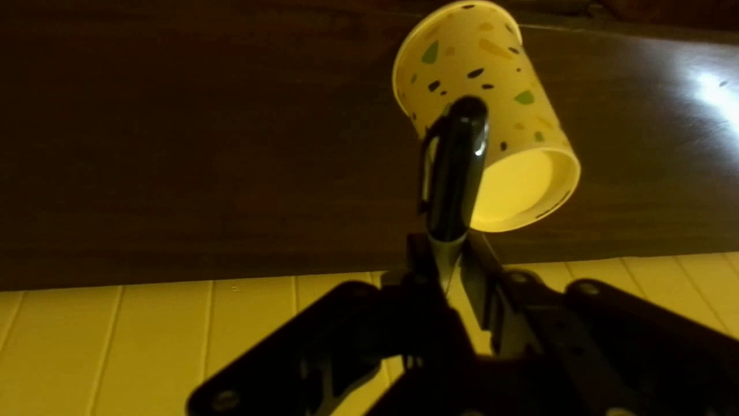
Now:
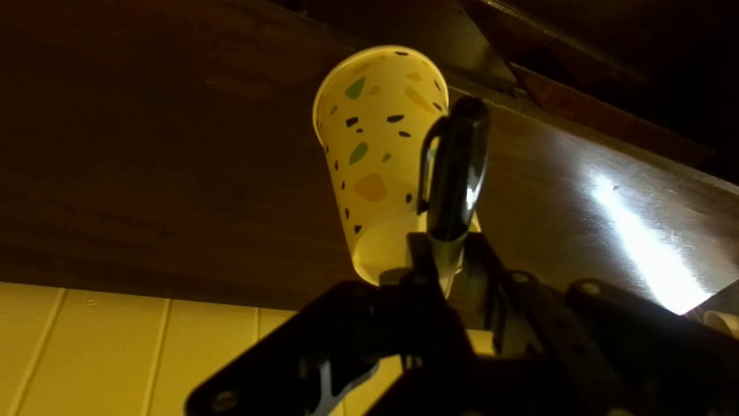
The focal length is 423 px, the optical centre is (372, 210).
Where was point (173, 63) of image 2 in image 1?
[266, 72]
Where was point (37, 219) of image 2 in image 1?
[185, 229]
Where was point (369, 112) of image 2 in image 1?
[448, 73]
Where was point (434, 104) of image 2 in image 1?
[510, 49]
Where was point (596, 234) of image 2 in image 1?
[706, 139]
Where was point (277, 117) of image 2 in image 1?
[361, 96]
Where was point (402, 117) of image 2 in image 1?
[481, 70]
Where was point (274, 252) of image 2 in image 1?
[378, 220]
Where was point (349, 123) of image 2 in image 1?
[431, 88]
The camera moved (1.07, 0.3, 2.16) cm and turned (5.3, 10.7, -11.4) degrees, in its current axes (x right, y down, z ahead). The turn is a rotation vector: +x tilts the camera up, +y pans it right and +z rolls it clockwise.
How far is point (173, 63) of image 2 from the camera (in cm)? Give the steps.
Same point in image 1: (266, 72)
Lens distortion: small
With the camera's turn undone = (266, 72) rotated by (-5.3, -10.7, 11.4) degrees = (209, 81)
Shift in x = 209 - 173 = 36 px
Pixels from centre = 209 - 372 = -163 px
Depth = (focal length * move right - pixels from centre * move ahead) / shift = (423 * 1.07 - (-163) * 2.16) / 36 = (452.61 - (-352.08)) / 36 = 804.69 / 36 = 22.4 cm
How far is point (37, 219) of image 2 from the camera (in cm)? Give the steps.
Same point in image 1: (185, 229)
Lens distortion: small
With the camera's turn undone = (185, 229) rotated by (-5.3, -10.7, 11.4) degrees = (76, 222)
Shift in x = 76 - 37 = 39 px
Pixels from centre = 76 - 372 = -296 px
Depth = (focal length * move right - pixels from centre * move ahead) / shift = (423 * 1.07 - (-296) * 2.16) / 39 = (452.61 - (-639.36)) / 39 = 1091.97 / 39 = 28.0 cm
